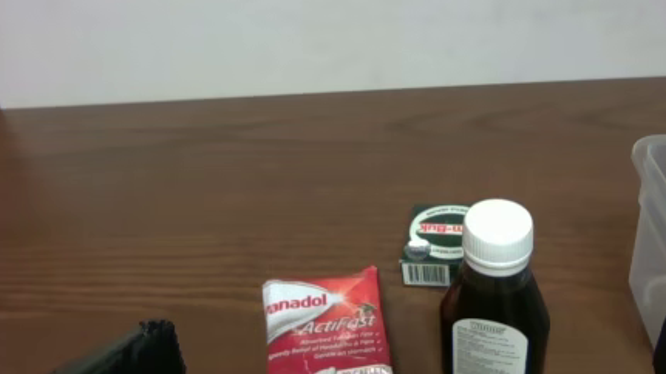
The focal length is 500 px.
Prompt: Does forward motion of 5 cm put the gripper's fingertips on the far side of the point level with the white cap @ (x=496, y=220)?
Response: no

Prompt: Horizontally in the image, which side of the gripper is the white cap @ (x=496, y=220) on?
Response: right

